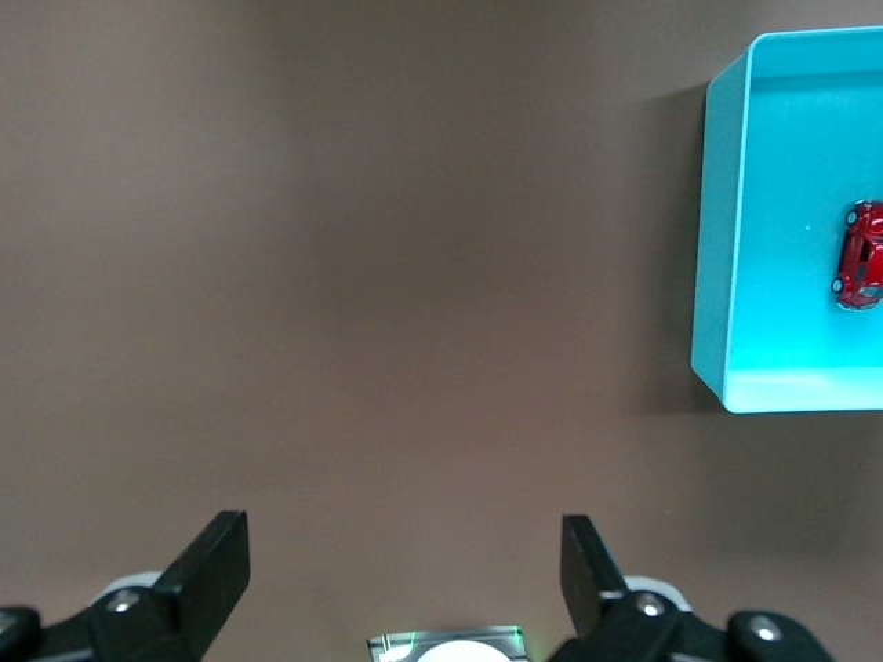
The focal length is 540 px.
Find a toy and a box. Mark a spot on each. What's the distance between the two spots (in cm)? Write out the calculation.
Toy: pixel (862, 254), depth ≈ 52.7 cm
Box: pixel (725, 235), depth ≈ 48.1 cm
Offset across the image ≈ 16.3 cm
Depth offset = 52.7 − 48.1 = 4.6 cm
Distance = √(offset across the image² + depth offset²) = √(16.3² + 4.6²) = 16.9 cm
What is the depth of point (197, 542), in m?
0.129
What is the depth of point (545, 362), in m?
0.592
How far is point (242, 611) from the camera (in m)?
0.688
